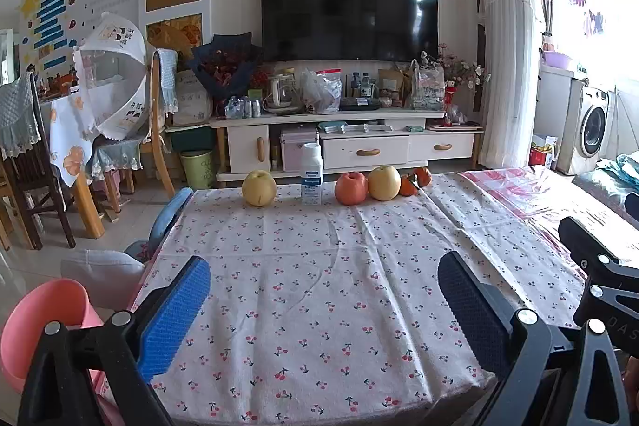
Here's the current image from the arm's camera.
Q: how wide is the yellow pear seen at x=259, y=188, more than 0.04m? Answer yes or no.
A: Yes.
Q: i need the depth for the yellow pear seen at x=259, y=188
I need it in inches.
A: 24.4in.
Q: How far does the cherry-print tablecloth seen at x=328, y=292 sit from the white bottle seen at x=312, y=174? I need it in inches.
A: 11.2in.
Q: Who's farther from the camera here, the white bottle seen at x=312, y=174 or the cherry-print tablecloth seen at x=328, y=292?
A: The white bottle.
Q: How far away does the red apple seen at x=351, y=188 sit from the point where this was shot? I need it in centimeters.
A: 62.3cm.
